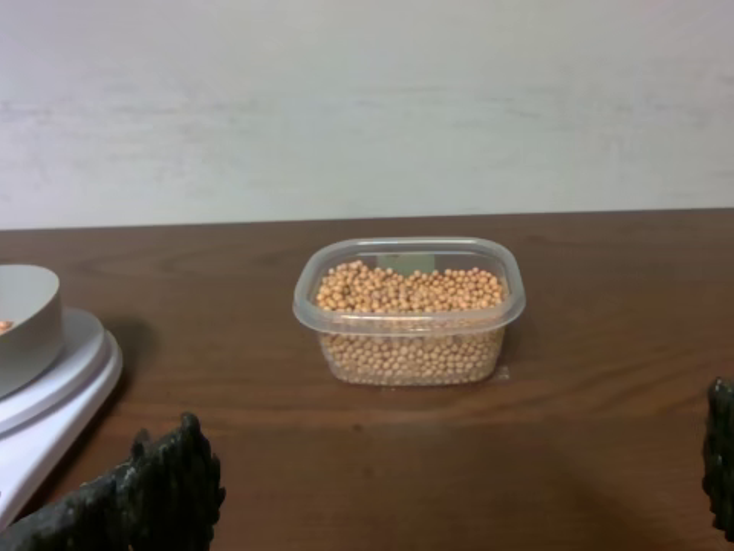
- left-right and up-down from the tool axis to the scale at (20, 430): Left by 26.0 centimetres and down by 14.3 centimetres
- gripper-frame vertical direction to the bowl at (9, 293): Down
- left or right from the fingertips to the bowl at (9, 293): Left
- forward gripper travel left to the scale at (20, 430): 16.1 centimetres
